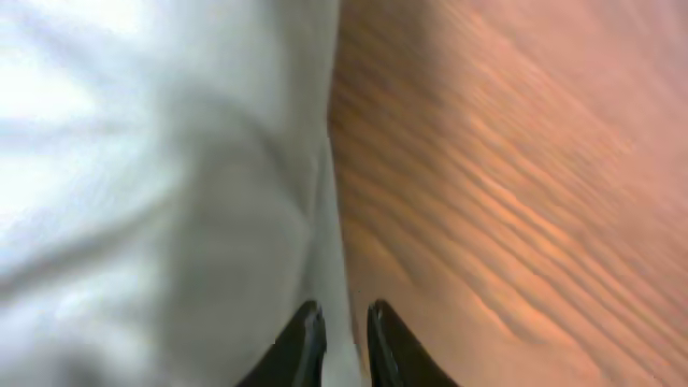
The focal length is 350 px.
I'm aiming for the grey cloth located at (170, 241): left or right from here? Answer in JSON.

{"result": "left"}

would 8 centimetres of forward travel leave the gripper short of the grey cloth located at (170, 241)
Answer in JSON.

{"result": false}

